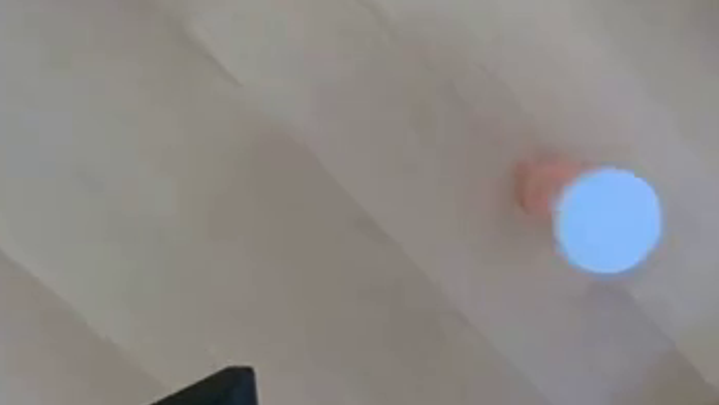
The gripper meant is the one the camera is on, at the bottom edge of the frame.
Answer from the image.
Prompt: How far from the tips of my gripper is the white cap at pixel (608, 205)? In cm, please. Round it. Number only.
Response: 8

